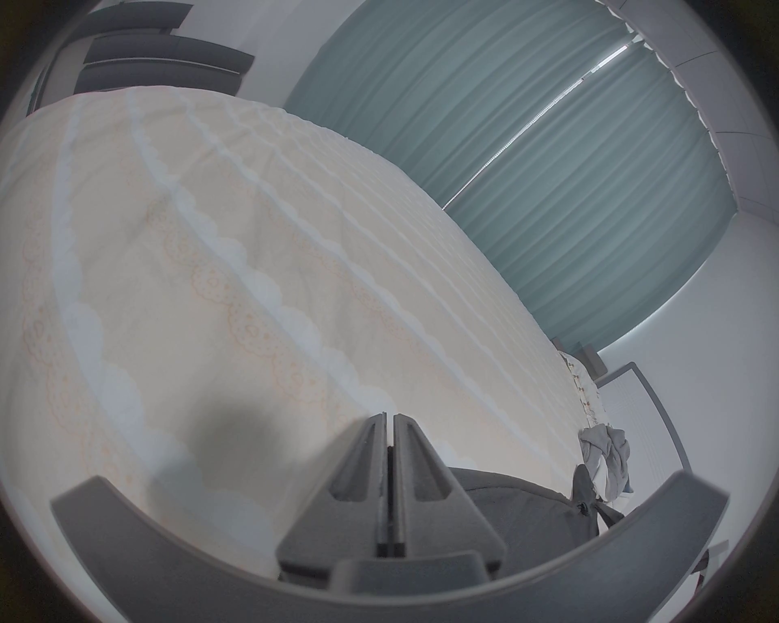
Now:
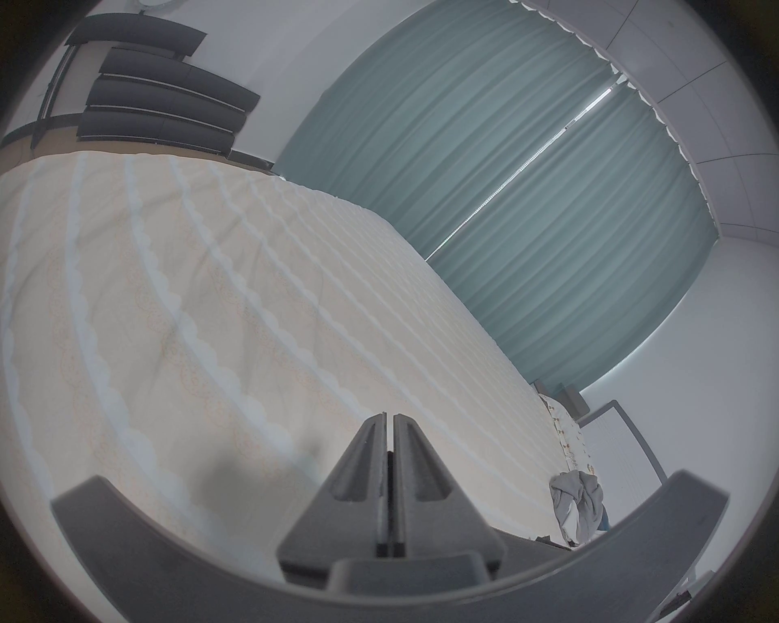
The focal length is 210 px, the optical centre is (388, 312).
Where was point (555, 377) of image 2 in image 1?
[573, 336]
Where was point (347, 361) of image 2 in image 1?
[382, 265]
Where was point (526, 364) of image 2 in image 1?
[544, 321]
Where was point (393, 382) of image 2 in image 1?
[433, 297]
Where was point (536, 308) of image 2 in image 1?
[556, 262]
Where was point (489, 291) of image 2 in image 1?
[507, 244]
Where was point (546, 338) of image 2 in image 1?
[566, 295]
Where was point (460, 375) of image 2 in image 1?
[493, 311]
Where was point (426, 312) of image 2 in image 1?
[452, 247]
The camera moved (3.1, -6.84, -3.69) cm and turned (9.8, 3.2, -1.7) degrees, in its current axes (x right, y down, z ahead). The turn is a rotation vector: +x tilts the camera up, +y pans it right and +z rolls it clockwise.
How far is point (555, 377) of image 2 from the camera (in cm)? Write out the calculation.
Match in image 1: (573, 336)
Lens distortion: too large to triangulate
Depth by eye ≈ 145.9 cm
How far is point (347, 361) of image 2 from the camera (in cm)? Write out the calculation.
Match in image 1: (382, 265)
Lens distortion: small
With the camera's turn undone = (382, 265) rotated by (-9.8, -3.2, 1.7) degrees = (371, 301)
Disparity in y = 301 − 361 = -60 px
Pixels from centre = 301 − 312 = -11 px
Depth = (focal length × move down − pixels from centre × move ahead) ÷ disparity = (210 × (-6.84) − (-11) × (-3.69)) ÷ (-60) = (-1436.4 − 40.59) ÷ (-60) = -1476.99 ÷ (-60) = 24.6 cm
